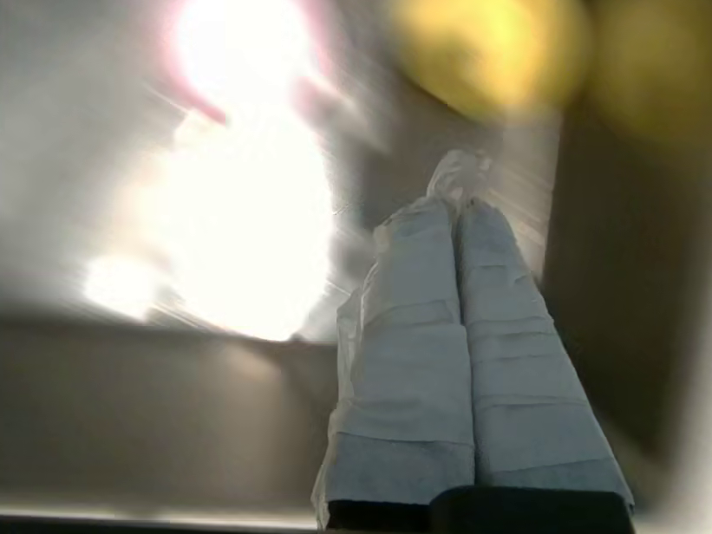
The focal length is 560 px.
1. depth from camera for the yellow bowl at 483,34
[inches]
~15.8 inches
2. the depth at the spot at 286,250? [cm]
~42.9 centimeters
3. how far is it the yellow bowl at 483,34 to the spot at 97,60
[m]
~0.275 meters
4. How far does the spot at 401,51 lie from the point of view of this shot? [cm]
~40.8 centimeters
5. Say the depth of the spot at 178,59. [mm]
~396 millimeters
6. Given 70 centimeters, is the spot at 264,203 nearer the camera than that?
yes
